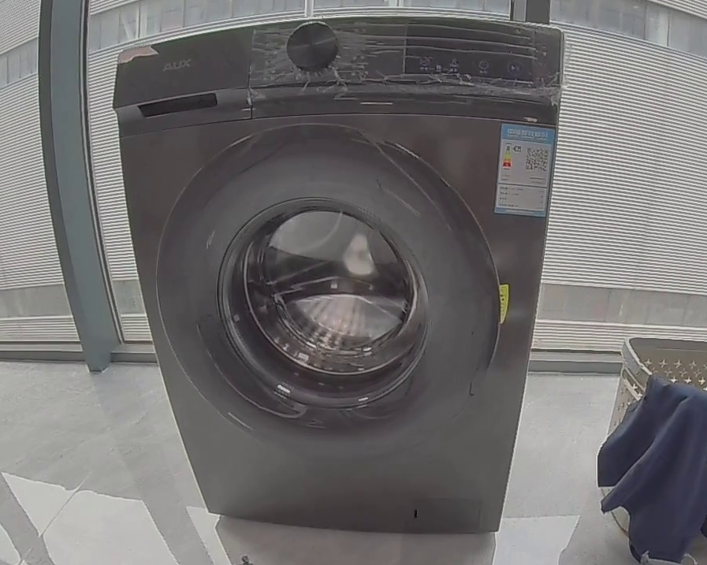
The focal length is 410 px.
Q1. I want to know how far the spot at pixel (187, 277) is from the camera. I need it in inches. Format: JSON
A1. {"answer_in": 23.3}

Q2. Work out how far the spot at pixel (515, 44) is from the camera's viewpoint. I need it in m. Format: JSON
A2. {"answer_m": 0.435}

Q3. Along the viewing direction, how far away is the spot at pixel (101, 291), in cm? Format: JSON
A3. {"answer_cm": 149.5}

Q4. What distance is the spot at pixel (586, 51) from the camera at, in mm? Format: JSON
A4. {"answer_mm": 1070}

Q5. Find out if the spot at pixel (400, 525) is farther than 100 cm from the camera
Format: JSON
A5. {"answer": false}

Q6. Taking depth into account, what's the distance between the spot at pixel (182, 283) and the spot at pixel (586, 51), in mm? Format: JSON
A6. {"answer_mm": 1266}

